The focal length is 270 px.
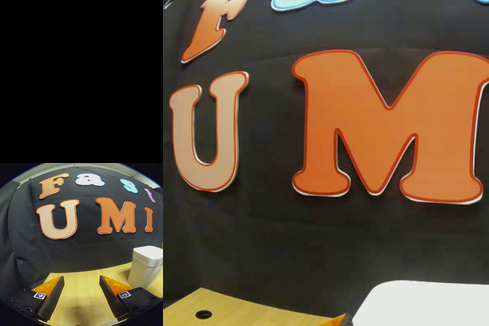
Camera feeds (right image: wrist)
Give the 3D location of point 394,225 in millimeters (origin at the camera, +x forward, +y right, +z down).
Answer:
(422, 113, 118)

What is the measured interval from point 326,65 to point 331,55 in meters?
0.021

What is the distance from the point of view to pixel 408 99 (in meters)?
0.379

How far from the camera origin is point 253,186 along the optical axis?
50.7cm

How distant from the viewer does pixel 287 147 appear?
0.464 meters

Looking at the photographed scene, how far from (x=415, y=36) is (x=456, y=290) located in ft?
1.404

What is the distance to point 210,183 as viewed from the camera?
55.2cm

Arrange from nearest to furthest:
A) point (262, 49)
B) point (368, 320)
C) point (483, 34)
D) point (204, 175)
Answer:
point (368, 320), point (483, 34), point (262, 49), point (204, 175)

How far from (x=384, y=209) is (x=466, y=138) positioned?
0.185m

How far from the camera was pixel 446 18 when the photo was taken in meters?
0.354

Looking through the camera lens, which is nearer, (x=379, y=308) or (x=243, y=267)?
(x=379, y=308)

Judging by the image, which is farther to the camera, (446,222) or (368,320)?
(446,222)

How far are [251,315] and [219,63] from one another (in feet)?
2.162

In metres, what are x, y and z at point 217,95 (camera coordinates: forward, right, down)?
(0.515, -0.239, -0.164)

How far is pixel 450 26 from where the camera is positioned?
13.92 inches

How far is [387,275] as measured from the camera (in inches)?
17.63

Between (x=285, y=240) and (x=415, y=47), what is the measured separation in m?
0.456

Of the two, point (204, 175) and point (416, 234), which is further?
point (204, 175)

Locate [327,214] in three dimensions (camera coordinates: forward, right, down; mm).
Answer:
(461, 1, 101)

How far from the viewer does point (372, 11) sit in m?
0.396

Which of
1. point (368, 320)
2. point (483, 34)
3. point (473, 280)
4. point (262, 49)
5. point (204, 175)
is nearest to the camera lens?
point (368, 320)

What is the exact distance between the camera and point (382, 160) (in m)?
0.404

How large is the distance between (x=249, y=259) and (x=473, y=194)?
495mm
